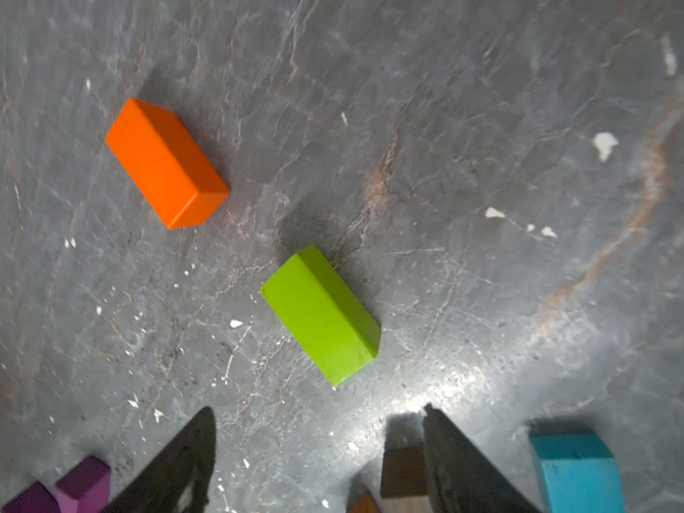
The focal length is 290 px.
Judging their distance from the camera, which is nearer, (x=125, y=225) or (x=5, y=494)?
(x=125, y=225)

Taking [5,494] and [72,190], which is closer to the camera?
[72,190]

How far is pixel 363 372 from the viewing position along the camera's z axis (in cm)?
17.8

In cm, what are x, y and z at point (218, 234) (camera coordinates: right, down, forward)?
(-8.2, -1.3, 18.4)

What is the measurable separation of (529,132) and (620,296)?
83 millimetres

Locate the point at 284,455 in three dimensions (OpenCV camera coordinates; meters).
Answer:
(-0.042, 0.133, 0.203)

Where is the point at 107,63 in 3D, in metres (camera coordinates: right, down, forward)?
(-0.156, -0.119, 0.181)

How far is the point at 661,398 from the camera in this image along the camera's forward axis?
0.15m

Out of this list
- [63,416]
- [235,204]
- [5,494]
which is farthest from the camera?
[5,494]

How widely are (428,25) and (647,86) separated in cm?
9.4

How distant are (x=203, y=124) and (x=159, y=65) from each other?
4.6 cm

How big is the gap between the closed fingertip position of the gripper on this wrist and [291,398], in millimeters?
110

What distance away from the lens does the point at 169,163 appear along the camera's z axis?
149 millimetres

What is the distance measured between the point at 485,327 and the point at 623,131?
10.0cm

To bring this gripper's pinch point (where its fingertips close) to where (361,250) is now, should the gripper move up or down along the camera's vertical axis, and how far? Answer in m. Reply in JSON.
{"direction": "up", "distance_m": 0.054}

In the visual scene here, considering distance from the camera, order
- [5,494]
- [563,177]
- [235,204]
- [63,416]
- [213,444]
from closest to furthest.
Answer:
[213,444]
[563,177]
[235,204]
[63,416]
[5,494]

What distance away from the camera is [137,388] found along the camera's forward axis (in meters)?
0.23

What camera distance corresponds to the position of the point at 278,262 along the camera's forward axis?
17.8 cm

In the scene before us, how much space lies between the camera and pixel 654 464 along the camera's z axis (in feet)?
0.50

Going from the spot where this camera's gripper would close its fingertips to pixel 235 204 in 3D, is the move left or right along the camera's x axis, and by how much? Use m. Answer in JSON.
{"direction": "left", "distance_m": 0.062}

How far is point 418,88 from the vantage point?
146 mm

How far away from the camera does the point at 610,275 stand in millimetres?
143

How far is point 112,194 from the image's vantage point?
0.20 metres

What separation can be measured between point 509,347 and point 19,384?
0.43 metres

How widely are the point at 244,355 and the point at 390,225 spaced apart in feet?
0.42

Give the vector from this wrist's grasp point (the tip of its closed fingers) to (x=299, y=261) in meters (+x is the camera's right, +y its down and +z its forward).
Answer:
(-0.017, -0.048, 0.048)
